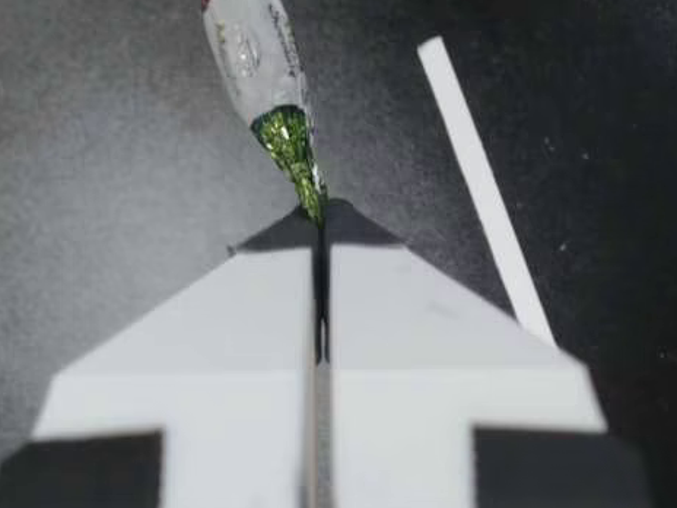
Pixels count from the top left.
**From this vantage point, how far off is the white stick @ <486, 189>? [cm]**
31.8 centimeters

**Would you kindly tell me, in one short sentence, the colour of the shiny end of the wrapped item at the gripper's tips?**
The shiny end is green.

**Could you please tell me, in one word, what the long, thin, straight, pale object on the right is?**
Stick

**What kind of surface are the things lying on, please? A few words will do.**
A dark grey, plain surface

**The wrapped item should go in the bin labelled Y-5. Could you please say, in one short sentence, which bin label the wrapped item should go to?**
It should go in the bin labelled Y-5.

